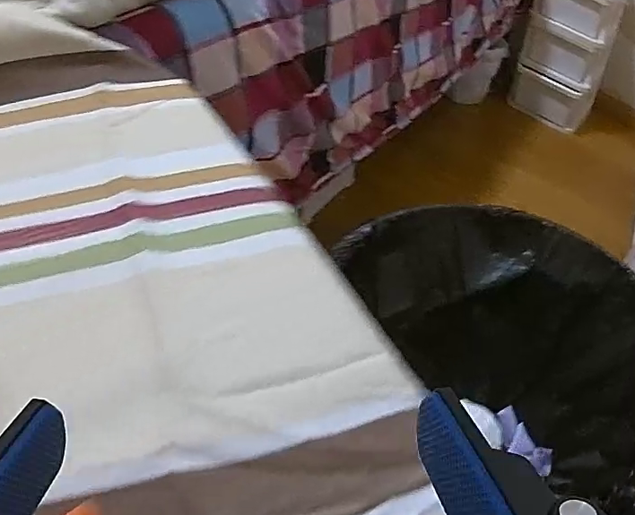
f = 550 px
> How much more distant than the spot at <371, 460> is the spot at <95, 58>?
about 15cm
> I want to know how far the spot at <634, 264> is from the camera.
about 114cm
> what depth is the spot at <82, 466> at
about 14cm
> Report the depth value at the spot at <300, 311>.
about 20cm
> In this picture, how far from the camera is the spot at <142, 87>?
about 31cm
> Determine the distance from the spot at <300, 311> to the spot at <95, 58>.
about 23cm
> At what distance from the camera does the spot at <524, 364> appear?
about 39cm
